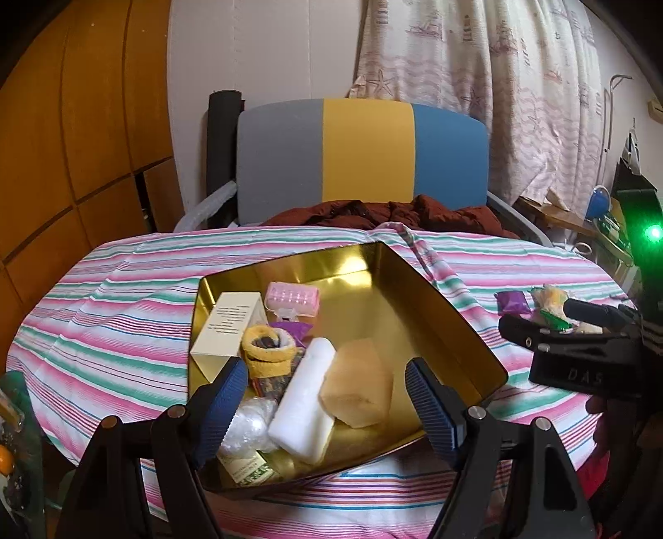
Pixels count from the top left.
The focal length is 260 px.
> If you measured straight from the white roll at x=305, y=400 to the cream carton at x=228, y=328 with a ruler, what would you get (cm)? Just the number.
11.4
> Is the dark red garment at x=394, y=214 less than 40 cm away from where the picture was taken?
No.
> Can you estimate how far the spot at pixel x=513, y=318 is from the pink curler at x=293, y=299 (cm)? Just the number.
24.1
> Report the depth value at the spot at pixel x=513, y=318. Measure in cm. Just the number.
13.7
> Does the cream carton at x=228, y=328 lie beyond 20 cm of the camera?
Yes.
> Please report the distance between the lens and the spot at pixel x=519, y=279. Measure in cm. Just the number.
40.2
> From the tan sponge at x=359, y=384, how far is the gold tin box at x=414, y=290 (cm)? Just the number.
17.9
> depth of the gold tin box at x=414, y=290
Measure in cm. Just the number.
32.1
